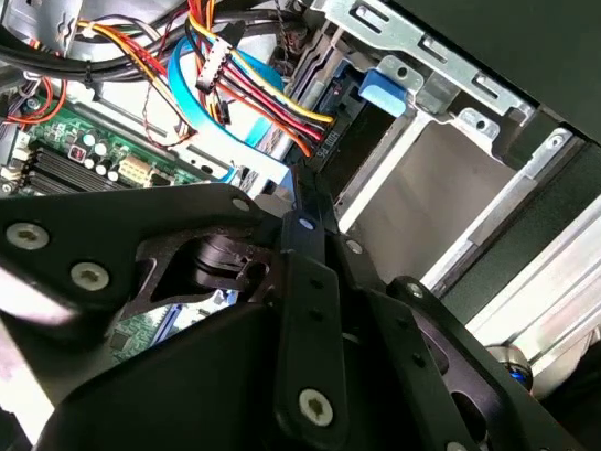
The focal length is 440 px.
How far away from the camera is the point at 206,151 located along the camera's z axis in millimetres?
319

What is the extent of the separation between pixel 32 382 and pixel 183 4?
26.9cm

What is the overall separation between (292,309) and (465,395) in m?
0.049

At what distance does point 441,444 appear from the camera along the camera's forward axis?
0.069 m

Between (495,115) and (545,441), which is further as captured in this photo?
(495,115)

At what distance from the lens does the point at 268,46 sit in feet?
0.935

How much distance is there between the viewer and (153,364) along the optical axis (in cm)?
6.8

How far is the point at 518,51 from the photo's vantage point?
0.136 metres

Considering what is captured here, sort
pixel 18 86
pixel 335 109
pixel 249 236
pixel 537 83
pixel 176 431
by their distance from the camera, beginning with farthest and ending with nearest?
pixel 18 86 > pixel 335 109 > pixel 537 83 > pixel 249 236 > pixel 176 431

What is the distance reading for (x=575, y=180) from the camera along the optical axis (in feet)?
0.514

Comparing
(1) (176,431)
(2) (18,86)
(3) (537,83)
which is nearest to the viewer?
(1) (176,431)

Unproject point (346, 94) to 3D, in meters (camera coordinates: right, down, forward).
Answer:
(0.017, -0.048, 0.159)

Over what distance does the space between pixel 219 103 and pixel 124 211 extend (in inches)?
6.68

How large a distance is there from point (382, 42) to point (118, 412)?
0.412 feet

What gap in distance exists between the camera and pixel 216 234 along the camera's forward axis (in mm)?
107

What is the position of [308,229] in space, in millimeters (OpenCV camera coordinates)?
(2, 1, 125)

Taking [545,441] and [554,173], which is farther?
[554,173]

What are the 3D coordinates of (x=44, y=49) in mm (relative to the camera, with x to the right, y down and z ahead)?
(-144, -99, 236)

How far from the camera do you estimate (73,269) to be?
0.069 m

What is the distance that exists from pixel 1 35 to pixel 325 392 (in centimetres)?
22.8

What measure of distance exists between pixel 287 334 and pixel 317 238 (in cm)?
5.0

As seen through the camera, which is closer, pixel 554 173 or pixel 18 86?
pixel 554 173

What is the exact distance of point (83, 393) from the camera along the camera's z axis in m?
0.059
